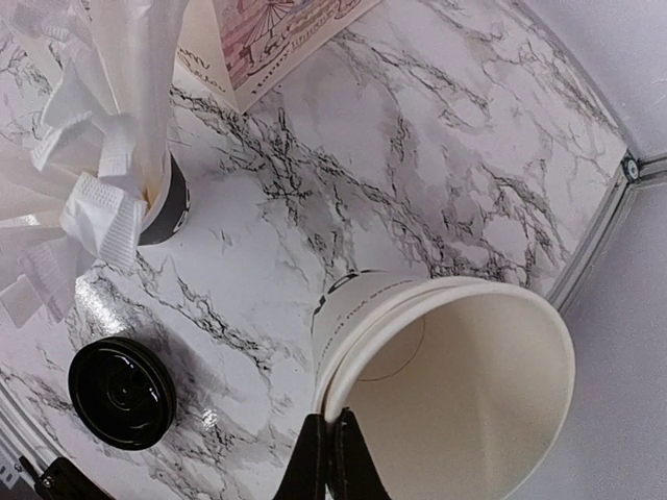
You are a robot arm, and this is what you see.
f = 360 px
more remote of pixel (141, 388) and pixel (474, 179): pixel (474, 179)
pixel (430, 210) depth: 297 mm
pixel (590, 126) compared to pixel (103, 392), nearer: pixel (103, 392)
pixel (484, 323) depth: 142 mm
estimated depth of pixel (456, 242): 299 mm
